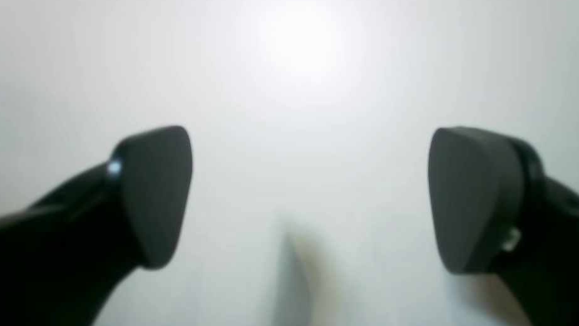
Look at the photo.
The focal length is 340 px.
- I want to know how far pixel (185, 116) is from the camera.
- about 224 mm
- Not the pixel distance, the real one: how far is pixel (264, 112) from pixel (395, 315)?
- about 133 mm
- Depth-wise, pixel (296, 43) or pixel (108, 41): which comes first?
- pixel (296, 43)
- Which is farther away in this picture, pixel (154, 172) or pixel (264, 112)?
- pixel (264, 112)
